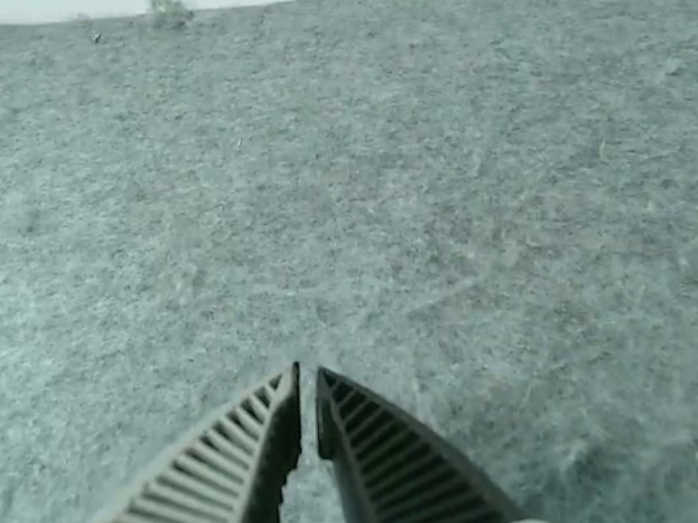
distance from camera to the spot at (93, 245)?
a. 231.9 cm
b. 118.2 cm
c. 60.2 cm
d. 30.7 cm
d. 30.7 cm
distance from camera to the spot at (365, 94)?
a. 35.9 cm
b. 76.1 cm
a. 35.9 cm
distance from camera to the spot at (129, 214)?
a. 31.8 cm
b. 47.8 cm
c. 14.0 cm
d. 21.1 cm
a. 31.8 cm
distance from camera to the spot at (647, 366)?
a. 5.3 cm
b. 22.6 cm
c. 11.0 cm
b. 22.6 cm
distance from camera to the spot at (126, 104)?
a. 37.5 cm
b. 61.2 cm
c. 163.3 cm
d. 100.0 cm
a. 37.5 cm
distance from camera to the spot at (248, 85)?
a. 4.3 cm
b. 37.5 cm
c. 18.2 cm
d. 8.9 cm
b. 37.5 cm
